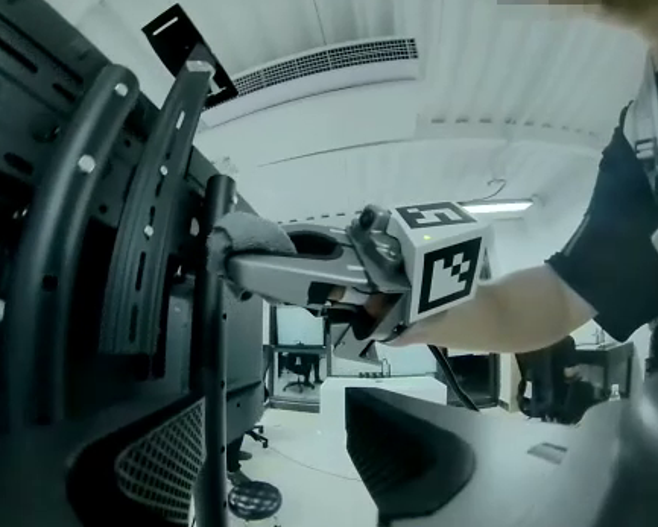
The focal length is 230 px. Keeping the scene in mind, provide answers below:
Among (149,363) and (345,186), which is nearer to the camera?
(149,363)

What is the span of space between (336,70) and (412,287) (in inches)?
58.33

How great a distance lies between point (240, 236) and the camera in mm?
154

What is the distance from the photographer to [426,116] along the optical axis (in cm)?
182.3

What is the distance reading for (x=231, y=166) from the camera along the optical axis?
1.819 meters

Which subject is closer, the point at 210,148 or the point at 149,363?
the point at 149,363

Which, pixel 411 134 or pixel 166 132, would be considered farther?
pixel 411 134

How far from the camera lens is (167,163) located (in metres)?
0.252

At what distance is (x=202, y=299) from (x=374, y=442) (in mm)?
278

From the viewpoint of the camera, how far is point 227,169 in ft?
6.085

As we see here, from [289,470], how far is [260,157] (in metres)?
2.782

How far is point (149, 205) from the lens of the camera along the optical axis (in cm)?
22.0

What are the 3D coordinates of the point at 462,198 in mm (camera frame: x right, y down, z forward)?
(1923, -930, 3150)

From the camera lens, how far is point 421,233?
157mm

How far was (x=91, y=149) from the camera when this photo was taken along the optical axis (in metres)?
0.115

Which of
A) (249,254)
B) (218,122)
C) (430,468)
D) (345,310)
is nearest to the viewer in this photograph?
(430,468)

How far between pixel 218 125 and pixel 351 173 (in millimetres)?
1568

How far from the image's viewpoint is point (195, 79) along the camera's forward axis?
301 millimetres

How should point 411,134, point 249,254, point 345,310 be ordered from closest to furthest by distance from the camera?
point 249,254 → point 345,310 → point 411,134

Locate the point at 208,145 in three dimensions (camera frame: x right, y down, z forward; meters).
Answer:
(-0.876, -0.935, 1.503)

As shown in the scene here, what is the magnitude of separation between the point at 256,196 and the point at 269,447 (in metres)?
3.029

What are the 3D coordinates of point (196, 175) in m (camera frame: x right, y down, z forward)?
(-0.288, -0.206, 0.445)

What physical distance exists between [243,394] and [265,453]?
7.129 feet
